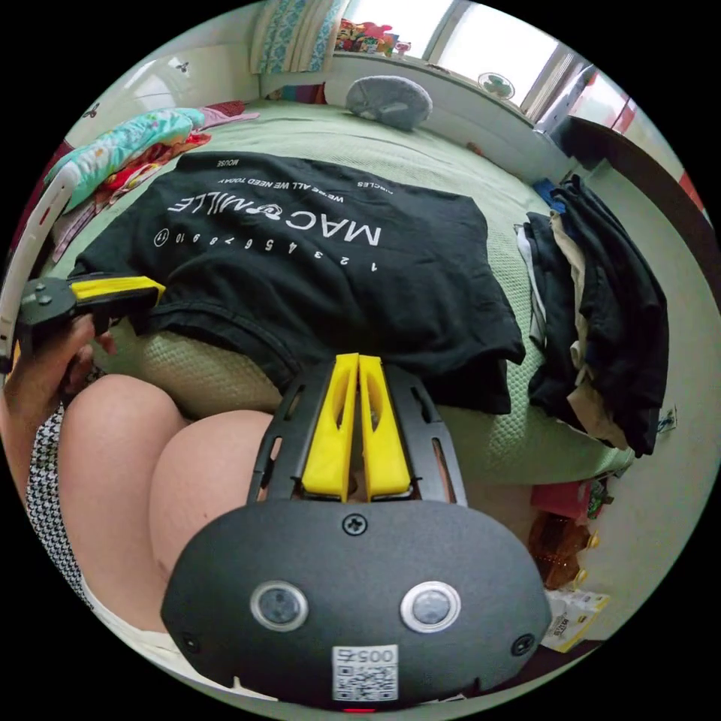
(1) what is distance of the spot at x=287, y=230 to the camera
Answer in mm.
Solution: roughly 180 millimetres
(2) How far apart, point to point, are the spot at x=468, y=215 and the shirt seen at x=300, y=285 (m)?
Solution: roughly 0.259 metres
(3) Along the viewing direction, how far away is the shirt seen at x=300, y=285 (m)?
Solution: roughly 0.164 metres
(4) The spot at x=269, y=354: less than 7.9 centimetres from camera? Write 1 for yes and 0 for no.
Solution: 0
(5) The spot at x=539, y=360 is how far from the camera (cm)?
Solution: roughly 20.0 centimetres
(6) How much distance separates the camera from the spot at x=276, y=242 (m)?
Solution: roughly 0.171 metres
